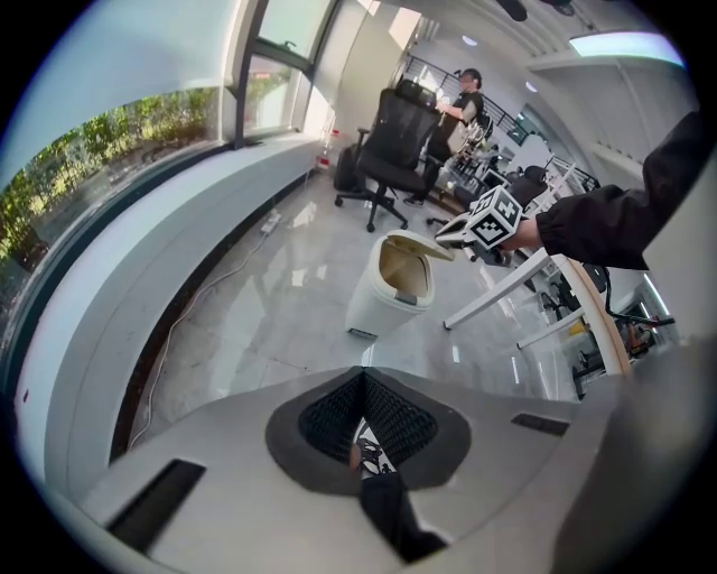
> Depth estimate for the surface at column 320, row 170, please. (in cm)
About 144.6 centimetres.
> Under 220 centimetres from the camera, the surface at column 448, row 299?
Yes.
> how far away is the surface at column 233, row 371 from the surface at column 313, row 209
(in cm)
About 113.0 centimetres.
